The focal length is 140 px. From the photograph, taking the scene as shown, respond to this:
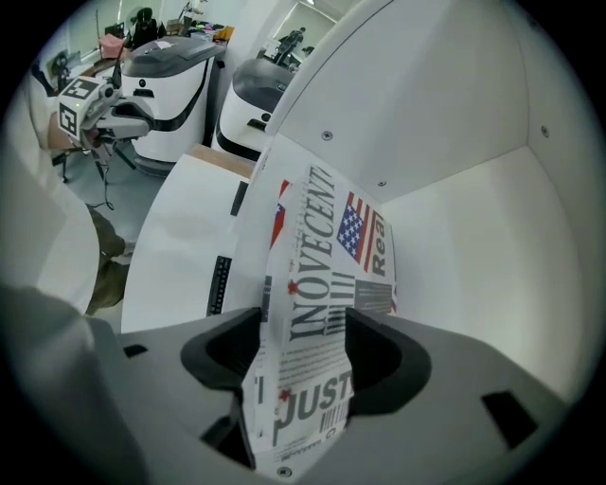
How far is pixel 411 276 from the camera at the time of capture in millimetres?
186

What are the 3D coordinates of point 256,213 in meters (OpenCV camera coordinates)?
(-0.043, -0.025, 0.127)

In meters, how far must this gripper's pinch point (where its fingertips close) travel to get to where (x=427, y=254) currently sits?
0.21

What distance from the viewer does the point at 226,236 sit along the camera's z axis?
568 mm

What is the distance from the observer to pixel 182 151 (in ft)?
1.85

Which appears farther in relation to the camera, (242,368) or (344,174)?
(344,174)

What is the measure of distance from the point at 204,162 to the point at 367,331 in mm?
847

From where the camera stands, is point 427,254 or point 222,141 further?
point 222,141

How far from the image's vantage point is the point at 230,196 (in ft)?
1.98

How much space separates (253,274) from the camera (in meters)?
0.11

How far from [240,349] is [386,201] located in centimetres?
31.1

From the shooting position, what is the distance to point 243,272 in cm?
11.1

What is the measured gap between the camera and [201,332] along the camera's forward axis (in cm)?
5.7

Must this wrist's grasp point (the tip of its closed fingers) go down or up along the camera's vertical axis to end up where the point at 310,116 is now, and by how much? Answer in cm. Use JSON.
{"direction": "up", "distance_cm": 19.7}

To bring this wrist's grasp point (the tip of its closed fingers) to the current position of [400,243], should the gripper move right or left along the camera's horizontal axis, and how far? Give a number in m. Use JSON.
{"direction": "right", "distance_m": 0.174}

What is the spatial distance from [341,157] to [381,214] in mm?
140

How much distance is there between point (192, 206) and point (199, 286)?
1.120 feet

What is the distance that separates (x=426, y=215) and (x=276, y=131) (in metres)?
0.26

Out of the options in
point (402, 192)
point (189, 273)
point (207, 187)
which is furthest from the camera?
point (207, 187)

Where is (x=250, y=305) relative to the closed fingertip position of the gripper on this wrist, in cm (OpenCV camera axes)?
(-3.6, 0.1, 0.3)

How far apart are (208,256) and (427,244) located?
0.67 metres

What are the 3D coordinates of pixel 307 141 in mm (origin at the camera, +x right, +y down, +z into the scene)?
(6, -132, 168)

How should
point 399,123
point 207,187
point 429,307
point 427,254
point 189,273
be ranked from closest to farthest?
1. point 399,123
2. point 429,307
3. point 427,254
4. point 189,273
5. point 207,187

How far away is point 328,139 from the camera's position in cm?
16.1

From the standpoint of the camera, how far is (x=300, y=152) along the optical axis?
0.17 m

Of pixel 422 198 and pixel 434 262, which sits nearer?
pixel 434 262

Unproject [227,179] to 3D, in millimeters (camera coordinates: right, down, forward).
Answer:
(-358, -293, 611)
